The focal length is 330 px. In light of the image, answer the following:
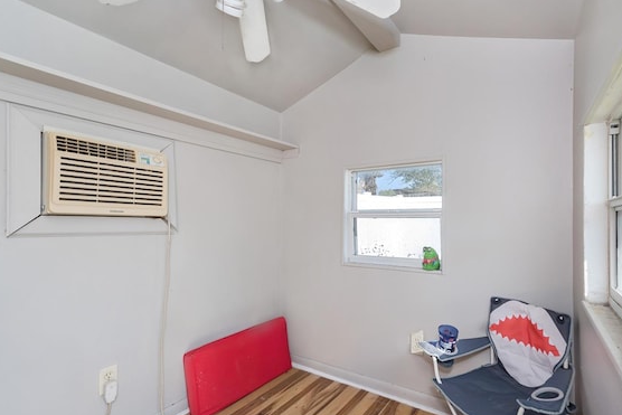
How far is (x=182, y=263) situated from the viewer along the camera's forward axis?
2294mm

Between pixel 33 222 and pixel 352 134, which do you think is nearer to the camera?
pixel 33 222

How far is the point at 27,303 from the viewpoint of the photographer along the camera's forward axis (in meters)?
1.66

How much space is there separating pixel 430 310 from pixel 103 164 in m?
2.20

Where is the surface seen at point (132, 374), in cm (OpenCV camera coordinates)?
(-106, 99, 205)

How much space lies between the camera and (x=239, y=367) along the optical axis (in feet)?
8.10

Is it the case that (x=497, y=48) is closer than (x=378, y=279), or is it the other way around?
(x=497, y=48)

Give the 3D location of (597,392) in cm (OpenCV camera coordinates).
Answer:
(115, 74, 128)

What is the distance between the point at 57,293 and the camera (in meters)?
1.75

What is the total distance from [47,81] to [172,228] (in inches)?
40.1

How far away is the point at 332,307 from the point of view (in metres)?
2.74

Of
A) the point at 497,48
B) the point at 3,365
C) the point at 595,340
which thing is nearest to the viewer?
the point at 595,340

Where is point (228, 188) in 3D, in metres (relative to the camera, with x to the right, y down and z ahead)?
(-0.64, -0.15, 2.61)

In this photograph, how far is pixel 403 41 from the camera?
7.85 feet

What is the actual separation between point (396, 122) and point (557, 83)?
3.26 ft

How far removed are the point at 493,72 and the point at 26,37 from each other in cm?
256

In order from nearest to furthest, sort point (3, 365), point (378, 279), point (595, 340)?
1. point (595, 340)
2. point (3, 365)
3. point (378, 279)

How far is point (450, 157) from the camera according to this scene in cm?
220

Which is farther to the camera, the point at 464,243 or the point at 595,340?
the point at 464,243

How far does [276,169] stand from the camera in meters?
3.05

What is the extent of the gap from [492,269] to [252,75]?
2157 millimetres

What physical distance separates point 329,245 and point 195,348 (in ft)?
4.06

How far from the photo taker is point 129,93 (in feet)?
5.96
